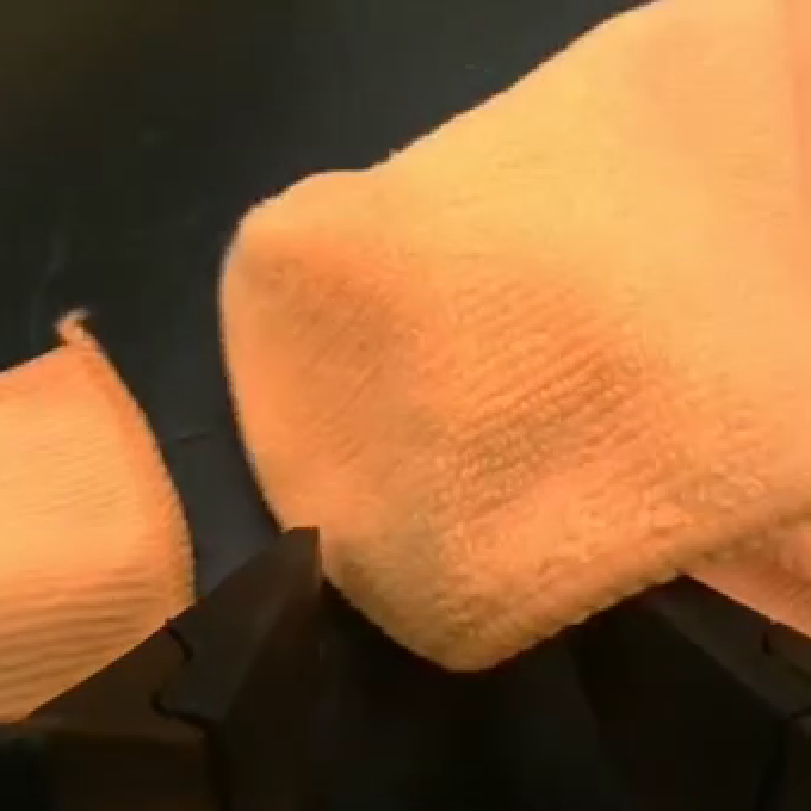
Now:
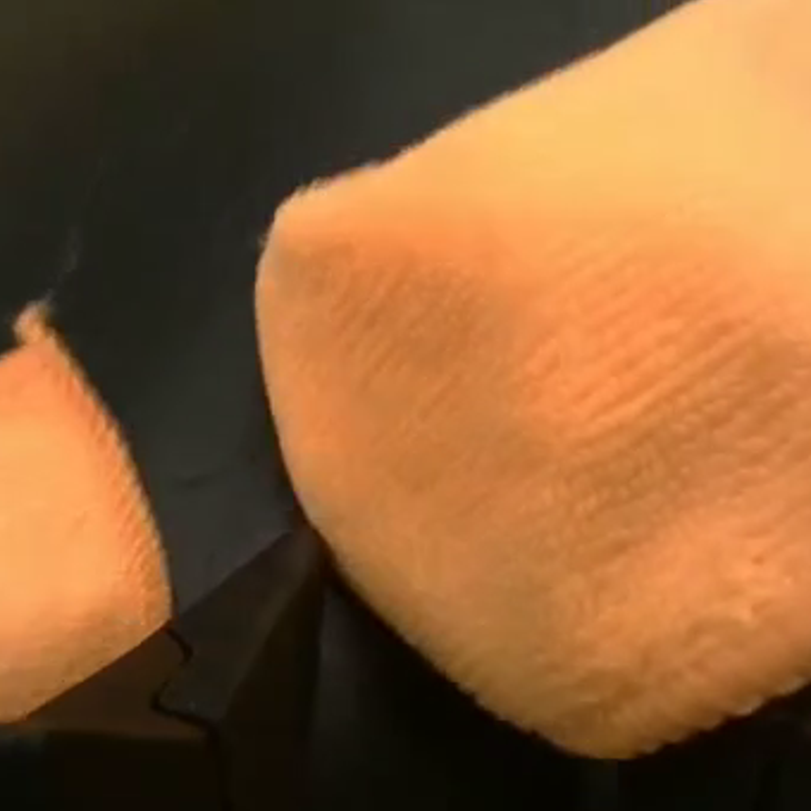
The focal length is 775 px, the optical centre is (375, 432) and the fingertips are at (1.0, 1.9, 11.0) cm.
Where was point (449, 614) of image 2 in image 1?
[364, 556]
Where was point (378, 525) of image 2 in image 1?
[314, 485]
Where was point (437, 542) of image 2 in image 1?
[358, 498]
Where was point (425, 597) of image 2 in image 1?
[347, 544]
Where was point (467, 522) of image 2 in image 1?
[382, 482]
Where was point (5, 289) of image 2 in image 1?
[3, 291]
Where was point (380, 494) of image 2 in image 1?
[317, 460]
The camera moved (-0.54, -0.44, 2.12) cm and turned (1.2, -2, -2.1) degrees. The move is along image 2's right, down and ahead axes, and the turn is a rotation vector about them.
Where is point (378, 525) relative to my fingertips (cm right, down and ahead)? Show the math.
Match in image 1: (314, 485)
Lens distortion: small
Corrected for the turn = (314, 485) rotated by (-1.2, 2, 2.1) degrees = (339, 499)
Parallax in x = 339 - 378 = -39 px
Pixels from centre = 339 - 375 = -36 px
Depth = (focal length · move right - pixels from centre · move ahead) / parallax = (775 · (-0.54) - (-36) · 2.12) / (-39) = (-418.5 - (-76.32)) / (-39) = -342.18 / (-39) = 8.8 cm
Right of the camera = (x - centre x) · depth / focal length = (378 - 375) · 8.8 / 775 = 0.0 cm
Down from the camera = (y - centre y) · depth / focal length = (525 - 432) · 8.8 / 775 = 1.1 cm
Offset = (right, down, depth) - fingertips = (0.0, 1.1, 8.8) - (1.0, 1.9, 11.0) = (-1.0, -0.8, -2.2) cm
Would the fingertips close on that exact spot? maybe
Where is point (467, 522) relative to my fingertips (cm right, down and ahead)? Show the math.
Match in image 1: (382, 482)
Lens distortion: small
Corrected for the turn = (382, 482) rotated by (-1.2, 2, 2.1) degrees = (407, 499)
Parallax in x = 407 - 467 = -60 px
Pixels from centre = 407 - 375 = 32 px
Depth = (focal length · move right - pixels from centre · move ahead) / parallax = (775 · (-0.54) - 32 · 2.12) / (-60) = (-418.5 - 67.84) / (-60) = -486.34 / (-60) = 8.1 cm
Right of the camera = (x - centre x) · depth / focal length = (467 - 375) · 8.1 / 775 = 1.0 cm
Down from the camera = (y - centre y) · depth / focal length = (522 - 432) · 8.1 / 775 = 0.9 cm
Offset = (right, down, depth) - fingertips = (1.0, 0.9, 8.1) - (1.0, 1.9, 11.0) = (0.0, -1.0, -2.9) cm
Would the fingertips close on that exact spot? no
